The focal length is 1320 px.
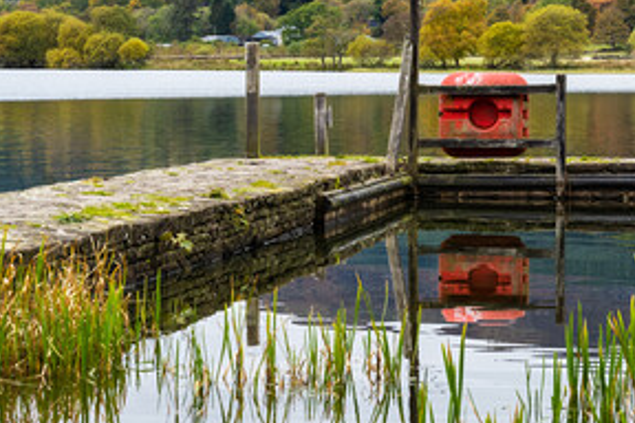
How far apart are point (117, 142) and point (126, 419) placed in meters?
27.0

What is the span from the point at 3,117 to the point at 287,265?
3274 centimetres

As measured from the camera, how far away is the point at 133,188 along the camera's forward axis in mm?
14936

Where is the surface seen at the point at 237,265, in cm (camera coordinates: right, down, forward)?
(-85, 57, 1428)

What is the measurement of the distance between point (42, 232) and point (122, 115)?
3729 cm

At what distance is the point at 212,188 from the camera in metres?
15.3

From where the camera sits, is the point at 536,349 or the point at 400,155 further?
the point at 400,155

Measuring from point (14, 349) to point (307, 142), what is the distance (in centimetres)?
2574

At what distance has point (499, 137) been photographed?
2026 cm

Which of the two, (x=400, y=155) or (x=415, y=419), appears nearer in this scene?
(x=415, y=419)

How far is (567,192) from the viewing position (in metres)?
20.3

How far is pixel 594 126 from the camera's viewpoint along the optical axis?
39782 mm

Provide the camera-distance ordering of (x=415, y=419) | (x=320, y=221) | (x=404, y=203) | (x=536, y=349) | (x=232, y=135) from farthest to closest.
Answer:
(x=232, y=135) → (x=404, y=203) → (x=320, y=221) → (x=536, y=349) → (x=415, y=419)

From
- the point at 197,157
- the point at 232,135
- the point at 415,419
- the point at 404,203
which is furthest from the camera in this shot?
the point at 232,135

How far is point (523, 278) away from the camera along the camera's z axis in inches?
546

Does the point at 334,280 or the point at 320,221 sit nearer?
the point at 334,280

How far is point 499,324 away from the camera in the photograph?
11.1 metres

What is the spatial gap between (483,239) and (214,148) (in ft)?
50.4

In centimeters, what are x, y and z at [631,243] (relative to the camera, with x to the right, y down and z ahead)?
(397, 41, 1651)

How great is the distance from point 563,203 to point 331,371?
1243cm

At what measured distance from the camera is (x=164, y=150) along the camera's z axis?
3124 cm

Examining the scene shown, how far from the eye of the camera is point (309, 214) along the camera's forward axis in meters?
17.2

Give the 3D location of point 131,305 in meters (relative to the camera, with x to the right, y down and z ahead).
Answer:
(-1.55, 0.78, 11.38)
